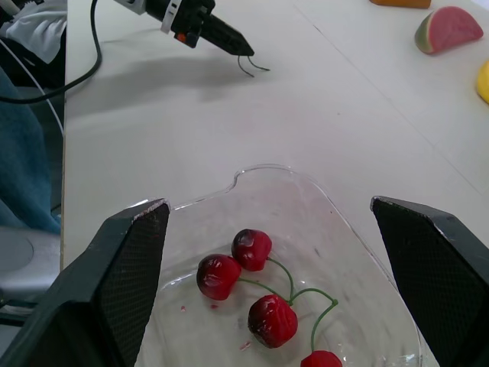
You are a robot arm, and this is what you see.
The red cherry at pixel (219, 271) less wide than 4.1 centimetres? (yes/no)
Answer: yes
